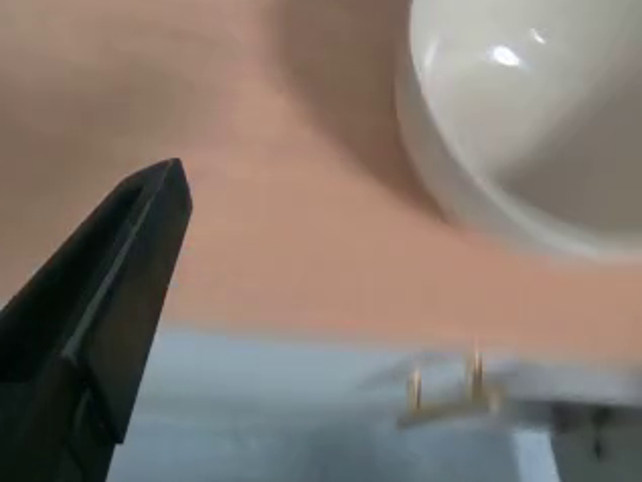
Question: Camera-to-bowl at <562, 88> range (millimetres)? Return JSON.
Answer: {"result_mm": 289}

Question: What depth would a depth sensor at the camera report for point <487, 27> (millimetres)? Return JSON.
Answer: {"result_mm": 272}

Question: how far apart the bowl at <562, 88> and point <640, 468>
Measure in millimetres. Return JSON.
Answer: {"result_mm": 670}

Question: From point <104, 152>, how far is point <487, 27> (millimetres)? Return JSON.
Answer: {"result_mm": 162}

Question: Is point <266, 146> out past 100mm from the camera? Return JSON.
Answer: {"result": true}

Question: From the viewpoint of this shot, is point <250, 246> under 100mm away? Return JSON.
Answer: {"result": false}

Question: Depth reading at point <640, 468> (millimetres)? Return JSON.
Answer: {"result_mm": 786}

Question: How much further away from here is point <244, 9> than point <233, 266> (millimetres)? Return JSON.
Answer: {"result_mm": 42}

